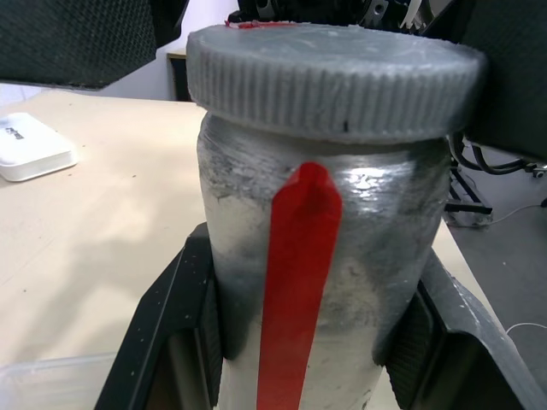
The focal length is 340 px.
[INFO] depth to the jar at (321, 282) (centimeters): 5.7
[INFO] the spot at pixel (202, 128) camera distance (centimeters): 6.3
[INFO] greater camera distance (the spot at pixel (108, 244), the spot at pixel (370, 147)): spot at pixel (108, 244)
